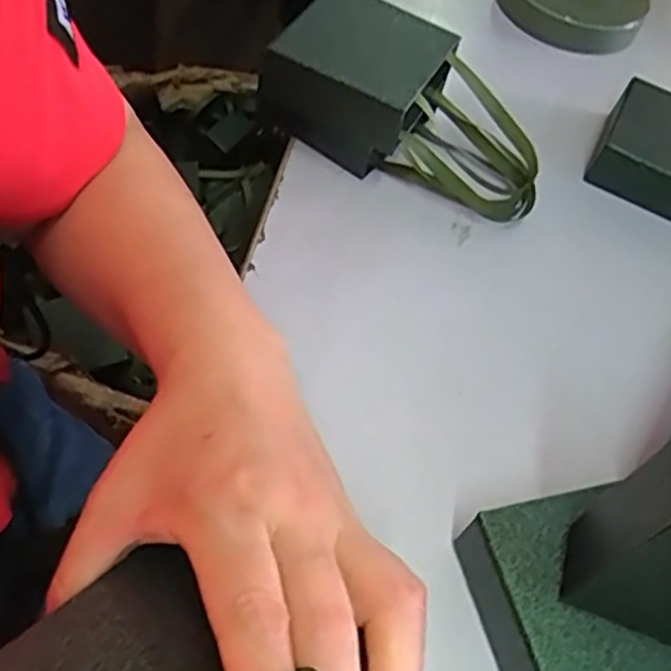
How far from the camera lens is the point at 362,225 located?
0.476 m

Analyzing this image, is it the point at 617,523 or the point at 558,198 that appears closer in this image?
the point at 617,523

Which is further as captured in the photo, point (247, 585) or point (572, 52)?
point (572, 52)

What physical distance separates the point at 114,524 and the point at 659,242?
0.410 m

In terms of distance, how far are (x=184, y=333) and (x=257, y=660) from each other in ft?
0.474

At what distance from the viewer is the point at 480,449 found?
18.38 inches

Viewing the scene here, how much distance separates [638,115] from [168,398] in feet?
1.320

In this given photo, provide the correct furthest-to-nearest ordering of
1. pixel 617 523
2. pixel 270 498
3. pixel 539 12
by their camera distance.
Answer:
pixel 539 12 > pixel 617 523 > pixel 270 498

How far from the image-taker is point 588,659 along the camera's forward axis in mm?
293

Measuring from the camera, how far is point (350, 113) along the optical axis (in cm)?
42.0

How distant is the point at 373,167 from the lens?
1.531 feet

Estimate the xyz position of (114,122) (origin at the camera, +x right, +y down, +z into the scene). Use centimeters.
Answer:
(-10.5, -10.1, 34.9)

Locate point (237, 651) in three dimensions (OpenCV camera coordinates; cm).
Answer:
(-2.5, 8.1, 19.0)

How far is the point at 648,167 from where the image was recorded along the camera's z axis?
1.548ft

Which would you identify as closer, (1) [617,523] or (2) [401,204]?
(1) [617,523]

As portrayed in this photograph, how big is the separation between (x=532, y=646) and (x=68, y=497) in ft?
0.931

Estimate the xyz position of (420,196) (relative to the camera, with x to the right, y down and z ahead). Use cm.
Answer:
(5.4, -8.9, 46.8)

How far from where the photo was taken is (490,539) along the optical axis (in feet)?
1.023

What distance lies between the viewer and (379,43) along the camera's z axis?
1.424 feet

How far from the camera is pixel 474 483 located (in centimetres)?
46.5

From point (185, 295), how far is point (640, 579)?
20.8cm

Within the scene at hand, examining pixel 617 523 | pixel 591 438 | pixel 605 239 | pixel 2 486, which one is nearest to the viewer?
pixel 617 523

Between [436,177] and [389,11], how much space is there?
0.106 m
